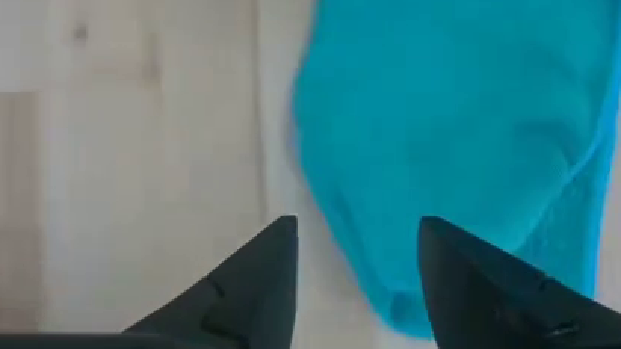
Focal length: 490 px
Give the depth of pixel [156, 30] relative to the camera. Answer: I'd estimate 21.4 cm.
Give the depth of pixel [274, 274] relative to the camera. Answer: I'd estimate 7.7 cm.
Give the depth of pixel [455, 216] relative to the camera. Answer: I'd estimate 21.8 cm.
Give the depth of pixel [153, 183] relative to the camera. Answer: I'd estimate 20.9 cm.
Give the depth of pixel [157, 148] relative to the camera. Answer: I'd estimate 21.0 cm.
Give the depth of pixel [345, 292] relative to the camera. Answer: I'd estimate 21.4 cm.
